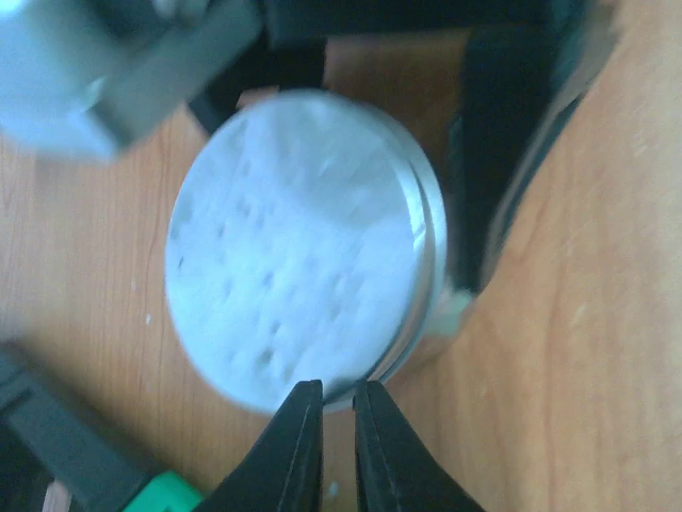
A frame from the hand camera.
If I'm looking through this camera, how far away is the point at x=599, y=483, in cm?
12.4 centimetres
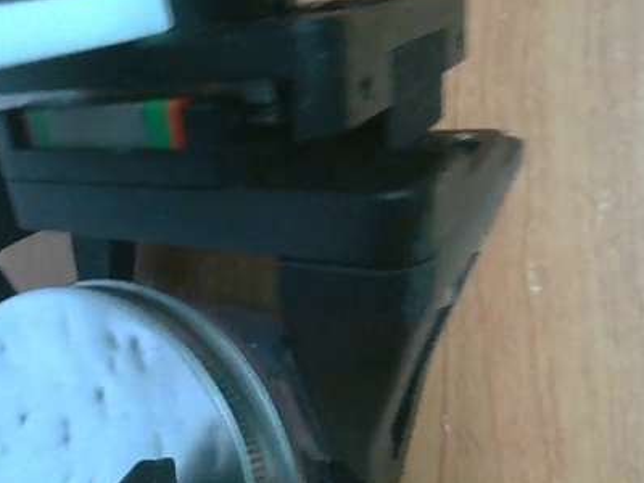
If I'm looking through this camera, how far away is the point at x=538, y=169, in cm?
14.8 centimetres
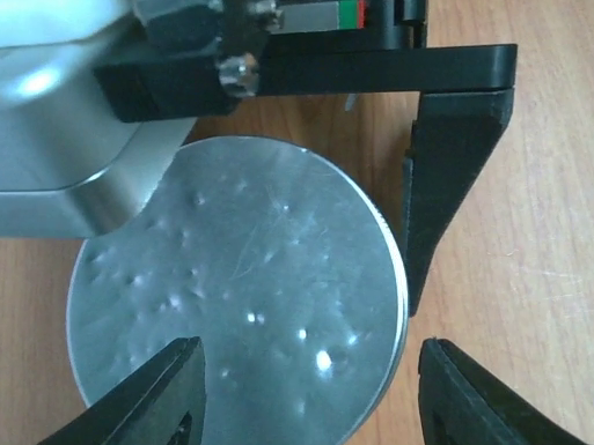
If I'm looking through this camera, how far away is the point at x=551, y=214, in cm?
16.2 centimetres
